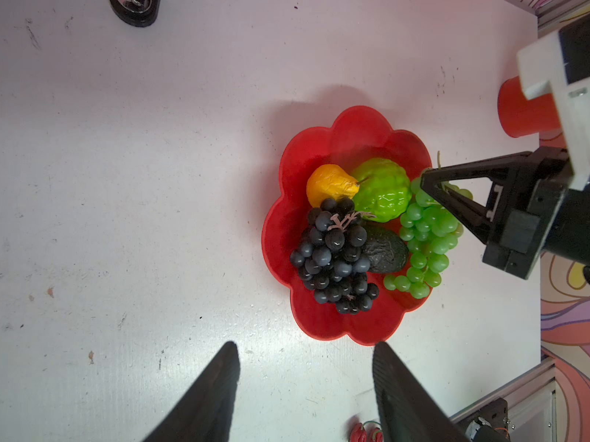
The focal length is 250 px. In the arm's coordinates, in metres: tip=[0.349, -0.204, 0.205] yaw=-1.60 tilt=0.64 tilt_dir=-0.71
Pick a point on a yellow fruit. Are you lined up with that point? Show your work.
Yellow fruit: at (331, 183)
Going straight down, the gripper lands at: (226, 269)
Gap right in the picture ~ 0.097 m
Gap up in the picture ~ 0.087 m
Picture right, in the arm's axes = (cos(yaw), sin(yaw)) = (cos(-1.60), sin(-1.60)) = (-0.029, -1.000)
Picture up, in the arm's axes = (-sin(yaw), cos(yaw)) = (1.000, -0.029)
Move = gap right * picture right + gap up * picture up = 0.097 * (-0.029, -1.000) + 0.087 * (1.000, -0.029) = (0.084, -0.100) m
New position = tip + move = (0.349, -0.204) + (0.084, -0.100) = (0.433, -0.304) m
Length of the move = sqrt(0.084**2 + (-0.100)**2) = 0.131 m
Lined up (within 0.02 m)? 0.131 >= 0.02, so no
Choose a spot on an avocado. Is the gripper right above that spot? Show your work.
Avocado: at (385, 249)
Going straight down, the gripper lands at: (226, 269)
Gap right in the picture ~ 0.169 m
Gap up in the picture ~ 0.019 m
Picture right, in the arm's axes = (cos(yaw), sin(yaw)) = (cos(-1.60), sin(-1.60)) = (-0.029, -1.000)
Picture up, in the arm's axes = (-sin(yaw), cos(yaw)) = (1.000, -0.029)
Move = gap right * picture right + gap up * picture up = 0.169 * (-0.029, -1.000) + 0.019 * (1.000, -0.029) = (0.014, -0.170) m
New position = tip + move = (0.349, -0.204) + (0.014, -0.170) = (0.363, -0.374) m
Length of the move = sqrt(0.014**2 + (-0.170)**2) = 0.171 m
Lined up (within 0.02 m)? 0.171 >= 0.02, so no
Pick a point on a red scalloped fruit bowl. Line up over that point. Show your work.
Red scalloped fruit bowl: at (360, 137)
Going straight down, the gripper lands at: (226, 269)
Gap right in the picture ~ 0.151 m
Gap up in the picture ~ 0.144 m
Picture right, in the arm's axes = (cos(yaw), sin(yaw)) = (cos(-1.60), sin(-1.60)) = (-0.029, -1.000)
Picture up, in the arm's axes = (-sin(yaw), cos(yaw)) = (1.000, -0.029)
Move = gap right * picture right + gap up * picture up = 0.151 * (-0.029, -1.000) + 0.144 * (1.000, -0.029) = (0.140, -0.155) m
New position = tip + move = (0.349, -0.204) + (0.140, -0.155) = (0.489, -0.359) m
Length of the move = sqrt(0.140**2 + (-0.155)**2) = 0.209 m
Lined up already (within 0.02 m)? 0.209 >= 0.02, so no
